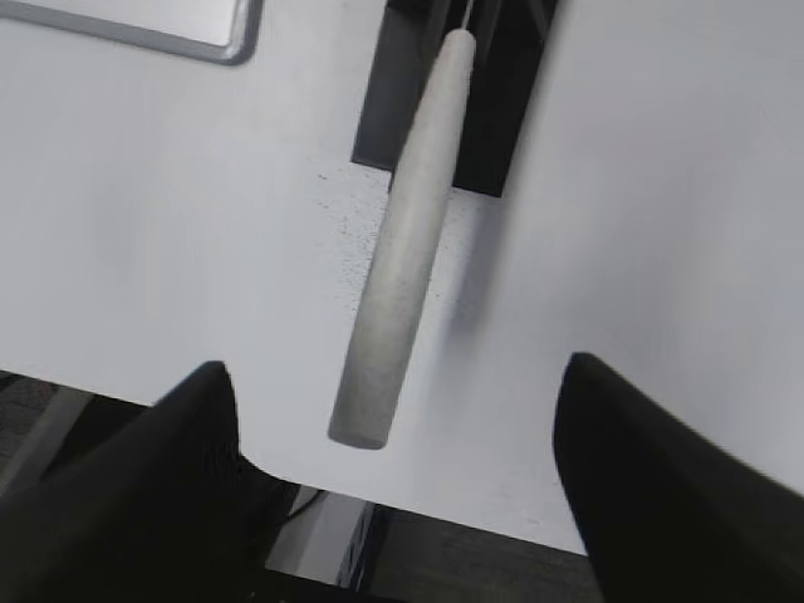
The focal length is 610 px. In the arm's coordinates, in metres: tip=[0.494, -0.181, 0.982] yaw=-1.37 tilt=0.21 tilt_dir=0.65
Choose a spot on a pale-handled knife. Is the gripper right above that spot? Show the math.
Pale-handled knife: at (398, 250)
Going straight down, the gripper lands at: (413, 318)
Offset right in the image ~ -0.004 m
Offset up in the image ~ 0.019 m
Image right, in the arm's axes = (cos(yaw), sin(yaw)) = (cos(-1.37), sin(-1.37)) = (0.199, -0.980)
Image up, in the arm's axes = (-sin(yaw), cos(yaw)) = (0.980, 0.199)
Move = offset right * image right + offset up * image up = -0.004 * (0.199, -0.980) + 0.019 * (0.980, 0.199) = (0.018, 0.008) m
Target = tip + move = (0.494, -0.181) + (0.018, 0.008) = (0.512, -0.173) m
Length of the move = sqrt(0.018**2 + 0.008**2) = 0.01970 m
Lined up (within 0.02 m)? 0.01970 < 0.02, so yes
